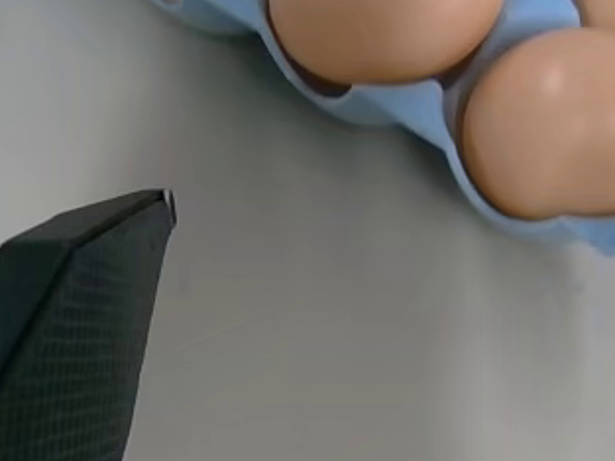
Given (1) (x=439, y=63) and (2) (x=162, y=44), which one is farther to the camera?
(2) (x=162, y=44)

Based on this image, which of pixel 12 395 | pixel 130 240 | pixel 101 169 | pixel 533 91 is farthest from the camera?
pixel 101 169

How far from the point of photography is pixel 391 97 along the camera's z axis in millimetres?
145

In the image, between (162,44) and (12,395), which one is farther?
(162,44)

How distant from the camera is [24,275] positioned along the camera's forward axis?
0.241ft

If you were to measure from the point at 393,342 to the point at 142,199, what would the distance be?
72 mm

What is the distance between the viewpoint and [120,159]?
0.583 ft

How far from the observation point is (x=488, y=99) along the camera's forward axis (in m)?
0.14

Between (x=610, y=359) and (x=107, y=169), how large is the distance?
0.11 m

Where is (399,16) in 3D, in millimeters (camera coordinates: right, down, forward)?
(18, -41, 144)

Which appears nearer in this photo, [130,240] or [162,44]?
[130,240]

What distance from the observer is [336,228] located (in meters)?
0.17

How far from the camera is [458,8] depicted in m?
0.14

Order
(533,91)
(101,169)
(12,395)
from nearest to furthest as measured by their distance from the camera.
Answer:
(12,395) < (533,91) < (101,169)

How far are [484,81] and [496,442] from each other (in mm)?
68

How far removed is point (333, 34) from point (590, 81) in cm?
5.0

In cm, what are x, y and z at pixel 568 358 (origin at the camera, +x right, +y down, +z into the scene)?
(5.2, 2.5, 15.1)

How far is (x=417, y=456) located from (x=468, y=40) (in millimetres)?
79

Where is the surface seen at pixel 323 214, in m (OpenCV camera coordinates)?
(0.004, -0.004, 0.169)

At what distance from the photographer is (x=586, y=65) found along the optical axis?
13.4 cm

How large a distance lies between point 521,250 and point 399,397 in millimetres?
42

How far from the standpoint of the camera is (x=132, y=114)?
0.18 meters

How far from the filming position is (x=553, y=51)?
0.14 m
